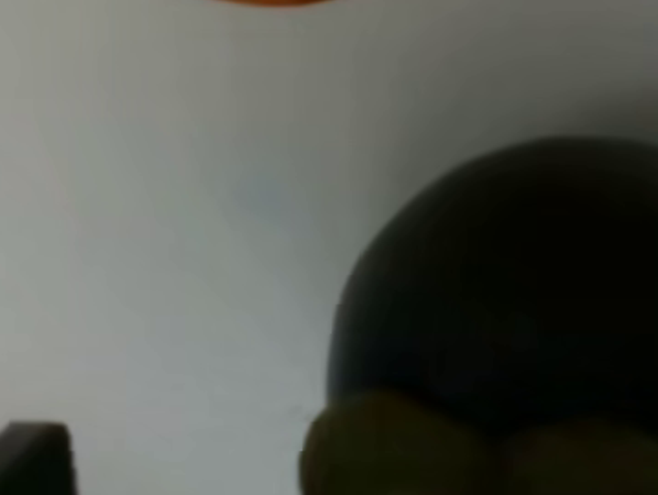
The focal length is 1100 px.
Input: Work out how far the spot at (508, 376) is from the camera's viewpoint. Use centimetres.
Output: 12.4 centimetres
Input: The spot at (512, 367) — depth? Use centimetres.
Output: 12.4 centimetres
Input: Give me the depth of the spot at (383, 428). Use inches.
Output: 4.8 inches
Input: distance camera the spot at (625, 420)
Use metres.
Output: 0.120 metres
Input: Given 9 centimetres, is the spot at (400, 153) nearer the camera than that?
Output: nope
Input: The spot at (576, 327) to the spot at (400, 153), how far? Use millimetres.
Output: 56 millimetres
